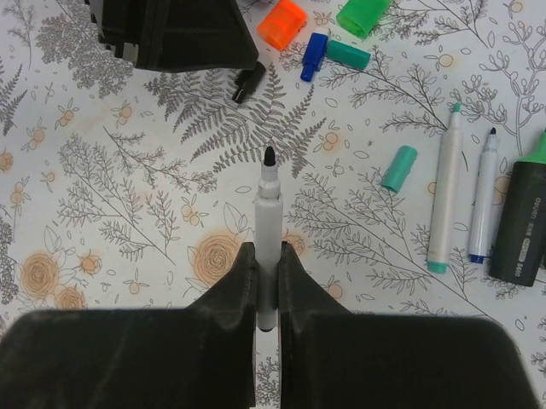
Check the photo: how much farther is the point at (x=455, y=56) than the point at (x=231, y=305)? Around 14.8 cm, I think.
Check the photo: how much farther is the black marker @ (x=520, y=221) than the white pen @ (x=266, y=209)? Around 9.1 cm, I think.
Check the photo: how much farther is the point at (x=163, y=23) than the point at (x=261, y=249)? Around 4.6 cm, I think.
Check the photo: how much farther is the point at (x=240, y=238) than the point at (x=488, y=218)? Around 4.5 cm, I think.
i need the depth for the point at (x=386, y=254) Approximately 22.8 cm.
